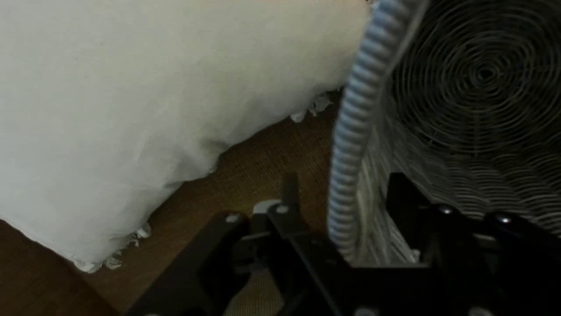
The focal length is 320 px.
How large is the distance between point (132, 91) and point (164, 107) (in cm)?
2.2

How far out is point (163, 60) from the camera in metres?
0.210

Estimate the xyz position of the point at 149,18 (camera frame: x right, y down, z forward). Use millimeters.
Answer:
(-82, -88, 200)

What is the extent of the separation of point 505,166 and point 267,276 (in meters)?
0.288

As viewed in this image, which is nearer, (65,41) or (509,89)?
(65,41)

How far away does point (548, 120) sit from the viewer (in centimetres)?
31.7

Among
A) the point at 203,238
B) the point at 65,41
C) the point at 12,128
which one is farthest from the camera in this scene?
the point at 12,128

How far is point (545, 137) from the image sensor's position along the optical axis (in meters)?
0.320

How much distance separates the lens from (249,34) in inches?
8.48

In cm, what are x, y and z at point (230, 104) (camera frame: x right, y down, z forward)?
(-3.8, -4.1, 24.0)

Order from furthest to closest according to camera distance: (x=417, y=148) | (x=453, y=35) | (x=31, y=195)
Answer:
(x=417, y=148) → (x=453, y=35) → (x=31, y=195)

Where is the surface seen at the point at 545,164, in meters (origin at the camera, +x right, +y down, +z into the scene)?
(0.258, 0.005, 0.317)

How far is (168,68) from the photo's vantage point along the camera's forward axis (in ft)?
0.699

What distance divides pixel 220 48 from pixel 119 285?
458 mm

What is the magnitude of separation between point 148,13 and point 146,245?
1.133 feet

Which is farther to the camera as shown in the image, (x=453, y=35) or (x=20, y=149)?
(x=453, y=35)

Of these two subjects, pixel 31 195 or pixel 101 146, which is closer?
pixel 101 146

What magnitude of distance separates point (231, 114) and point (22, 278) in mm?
466

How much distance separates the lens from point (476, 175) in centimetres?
33.3

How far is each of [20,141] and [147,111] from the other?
106mm

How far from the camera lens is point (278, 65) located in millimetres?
231

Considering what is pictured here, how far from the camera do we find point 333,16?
23.1 centimetres

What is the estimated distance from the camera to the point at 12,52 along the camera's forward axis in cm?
20.5
